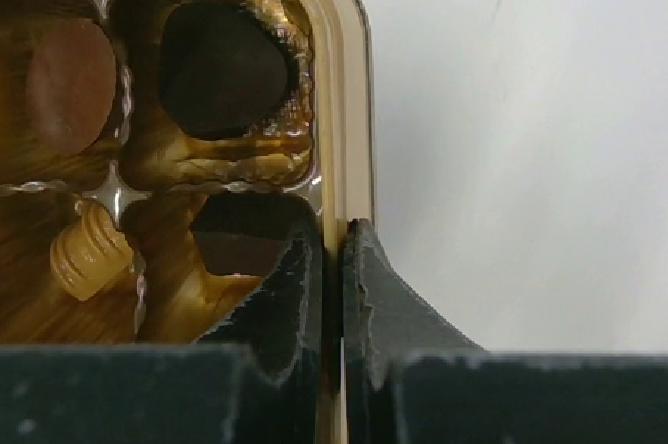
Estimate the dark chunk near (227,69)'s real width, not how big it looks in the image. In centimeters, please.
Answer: Best guess: 3.4 centimeters.
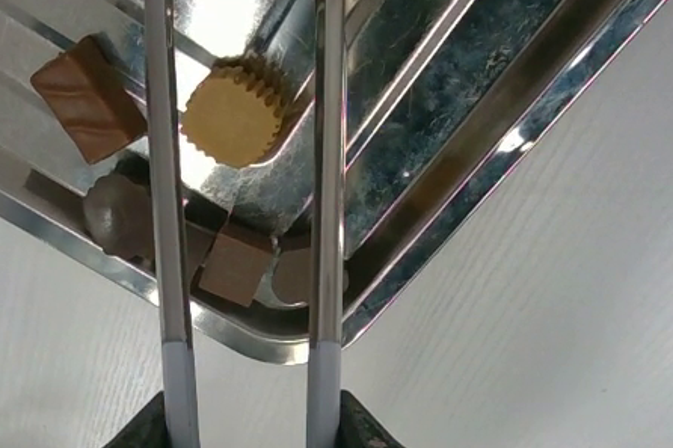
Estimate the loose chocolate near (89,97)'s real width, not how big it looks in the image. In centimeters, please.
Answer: Best guess: 2.4 centimeters.
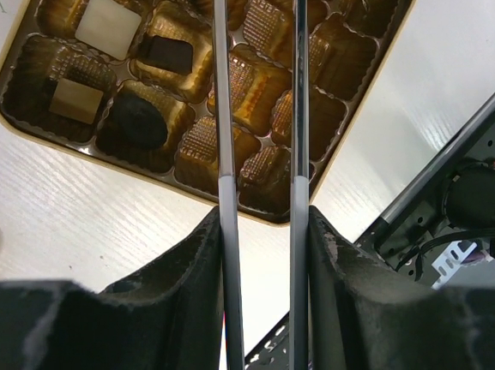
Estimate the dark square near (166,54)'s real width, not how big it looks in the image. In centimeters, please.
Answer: Best guess: 1.7 centimeters.
